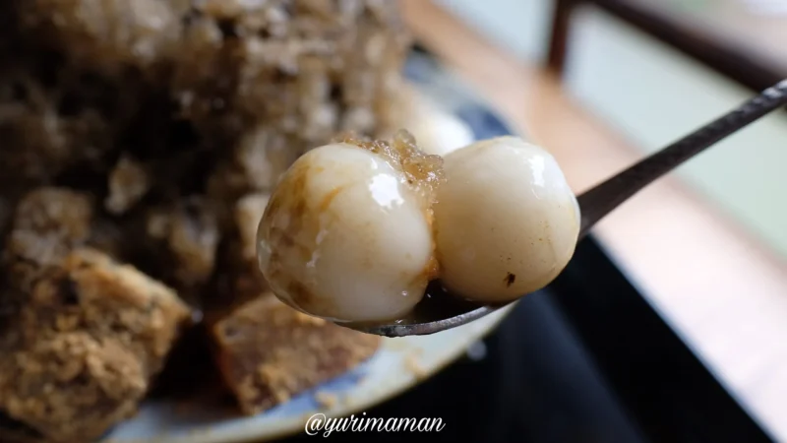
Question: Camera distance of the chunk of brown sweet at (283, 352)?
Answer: around 203mm

